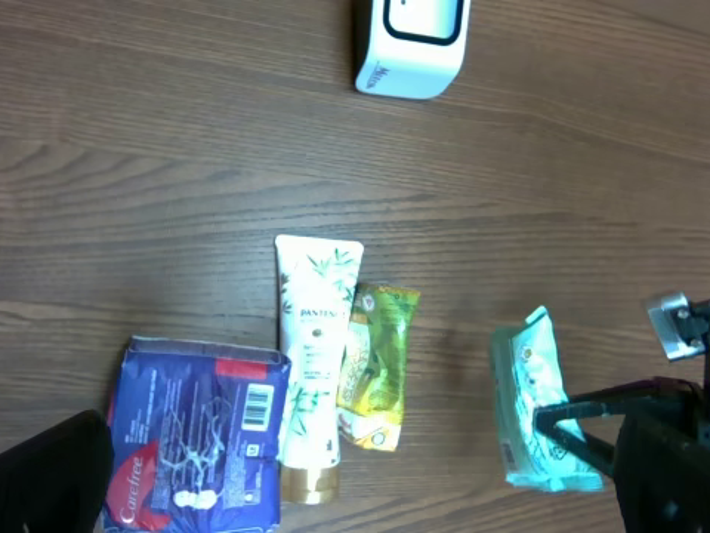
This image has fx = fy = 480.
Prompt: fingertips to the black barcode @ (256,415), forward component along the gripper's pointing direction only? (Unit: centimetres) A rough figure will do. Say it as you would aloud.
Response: twenty centimetres

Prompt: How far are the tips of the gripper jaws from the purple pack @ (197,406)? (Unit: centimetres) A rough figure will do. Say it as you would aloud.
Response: twenty-seven centimetres

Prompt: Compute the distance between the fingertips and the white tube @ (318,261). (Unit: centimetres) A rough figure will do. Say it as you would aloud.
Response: thirty-two centimetres

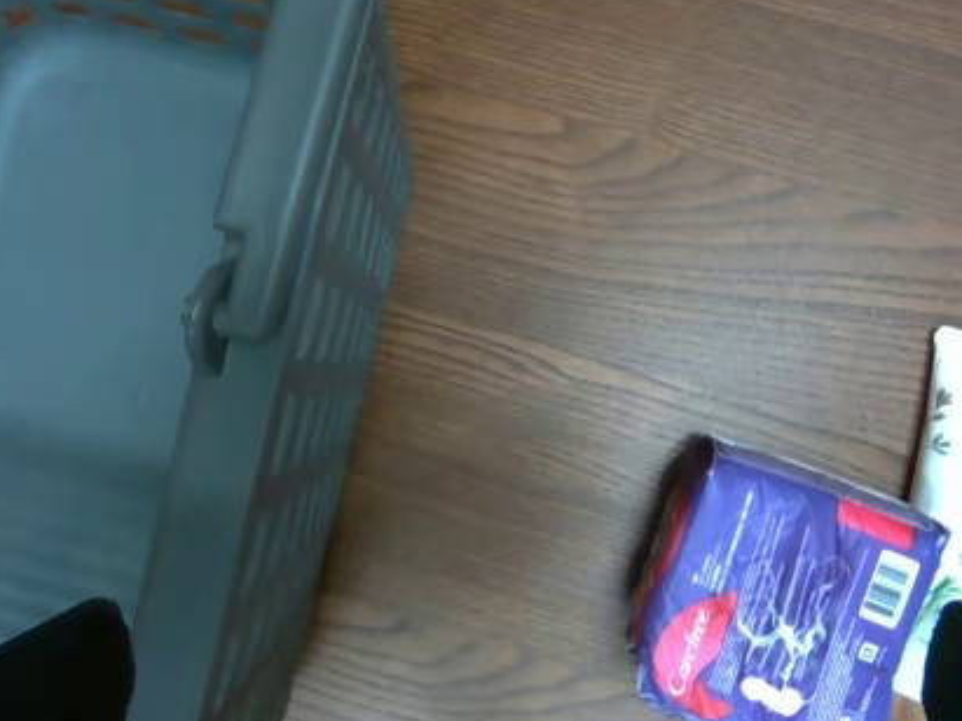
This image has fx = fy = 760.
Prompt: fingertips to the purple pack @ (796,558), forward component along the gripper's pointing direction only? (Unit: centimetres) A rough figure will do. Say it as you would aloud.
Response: twenty centimetres

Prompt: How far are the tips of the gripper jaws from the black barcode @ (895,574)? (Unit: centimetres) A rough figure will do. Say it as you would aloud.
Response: thirty-one centimetres

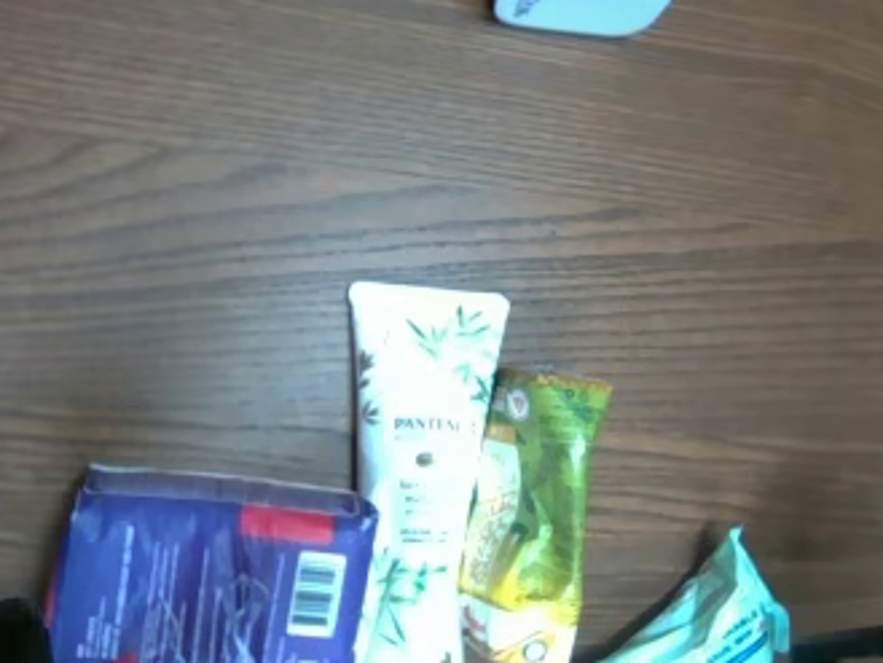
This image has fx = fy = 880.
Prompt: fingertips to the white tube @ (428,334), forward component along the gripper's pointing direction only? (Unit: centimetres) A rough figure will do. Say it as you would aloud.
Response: thirty centimetres

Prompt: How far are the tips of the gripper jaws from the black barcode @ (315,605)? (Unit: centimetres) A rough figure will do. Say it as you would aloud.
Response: twenty-eight centimetres

